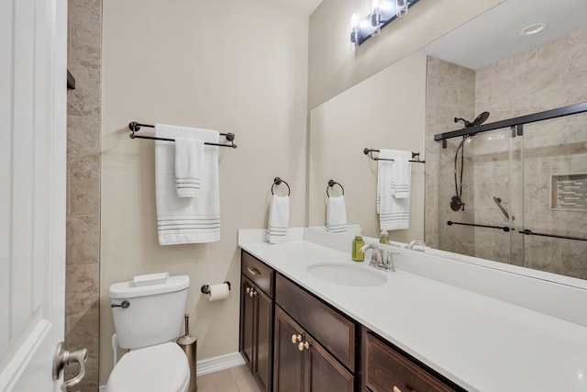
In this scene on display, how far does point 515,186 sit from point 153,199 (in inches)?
72.7

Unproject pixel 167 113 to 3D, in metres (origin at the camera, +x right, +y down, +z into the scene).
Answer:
(-0.81, -0.53, 1.81)

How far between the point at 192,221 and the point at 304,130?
113cm

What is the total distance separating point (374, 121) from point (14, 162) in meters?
1.61

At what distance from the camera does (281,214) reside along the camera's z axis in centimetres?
206

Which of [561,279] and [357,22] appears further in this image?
[357,22]

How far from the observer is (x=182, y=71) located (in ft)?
6.07

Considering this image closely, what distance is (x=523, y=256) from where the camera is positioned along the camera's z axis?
99 cm

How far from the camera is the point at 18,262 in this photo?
41 centimetres

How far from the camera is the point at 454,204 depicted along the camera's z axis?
3.99 feet

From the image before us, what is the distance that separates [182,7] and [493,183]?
2.05 metres

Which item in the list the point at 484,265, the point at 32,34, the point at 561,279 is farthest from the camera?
the point at 484,265

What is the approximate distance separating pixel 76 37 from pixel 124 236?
3.80ft

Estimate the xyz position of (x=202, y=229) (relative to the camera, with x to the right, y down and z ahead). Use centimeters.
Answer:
(-58, 22, 179)

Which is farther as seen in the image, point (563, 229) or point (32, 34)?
point (563, 229)

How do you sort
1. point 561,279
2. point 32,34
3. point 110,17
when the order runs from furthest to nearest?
1. point 110,17
2. point 561,279
3. point 32,34

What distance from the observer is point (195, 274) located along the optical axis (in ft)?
6.20

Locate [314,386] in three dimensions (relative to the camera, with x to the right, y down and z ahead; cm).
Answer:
(8, 74, 109)

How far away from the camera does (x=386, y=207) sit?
160 cm

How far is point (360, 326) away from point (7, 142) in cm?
91

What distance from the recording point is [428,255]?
1.26 metres

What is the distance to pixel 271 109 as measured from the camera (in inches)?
84.4

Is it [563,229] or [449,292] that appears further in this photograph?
[449,292]
